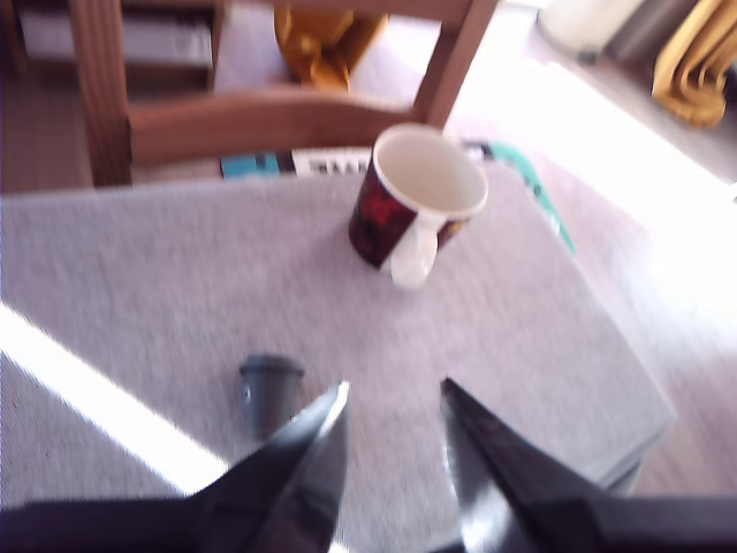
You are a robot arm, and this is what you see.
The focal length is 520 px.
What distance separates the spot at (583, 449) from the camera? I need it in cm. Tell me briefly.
36.5 centimeters.
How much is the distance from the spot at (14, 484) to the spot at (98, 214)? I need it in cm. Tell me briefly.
Straight line: 16.8 centimeters.
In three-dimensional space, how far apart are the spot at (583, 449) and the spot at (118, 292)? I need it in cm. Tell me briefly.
It's about 32.4 centimeters.
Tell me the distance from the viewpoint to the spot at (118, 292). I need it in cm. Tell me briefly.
Its depth is about 31.8 centimeters.
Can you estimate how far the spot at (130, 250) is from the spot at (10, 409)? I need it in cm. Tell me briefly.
11.3 centimeters or so.
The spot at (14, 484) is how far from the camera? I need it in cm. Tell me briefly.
It's 25.2 centimeters away.
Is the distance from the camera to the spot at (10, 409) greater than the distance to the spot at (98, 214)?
no
